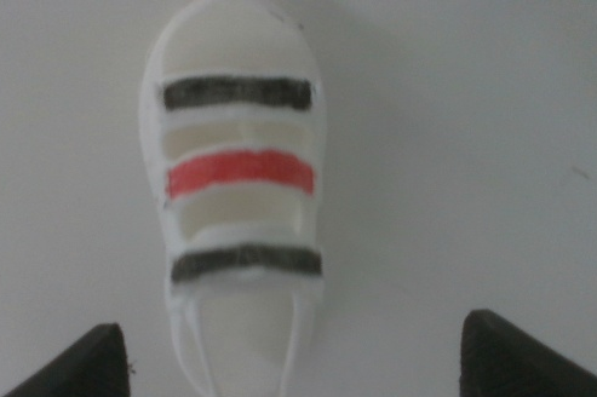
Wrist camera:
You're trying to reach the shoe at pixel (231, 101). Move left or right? Left.
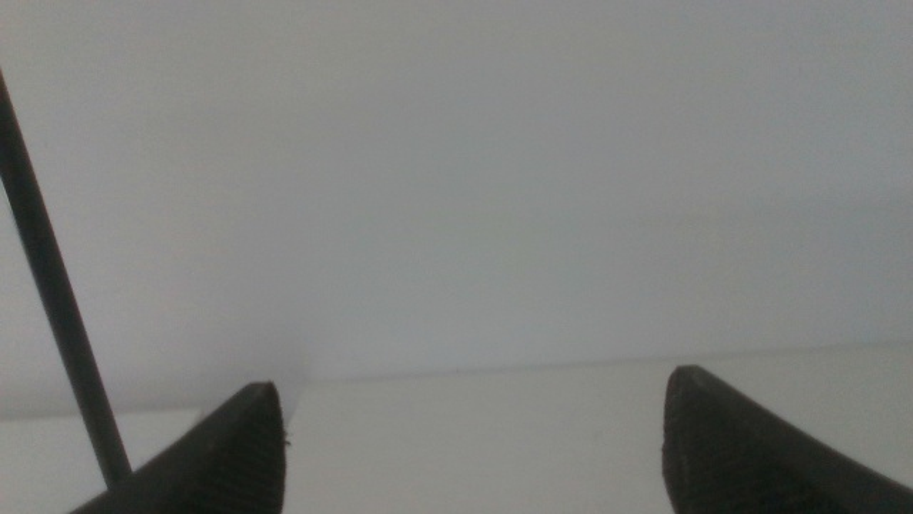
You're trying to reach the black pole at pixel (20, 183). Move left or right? Left.
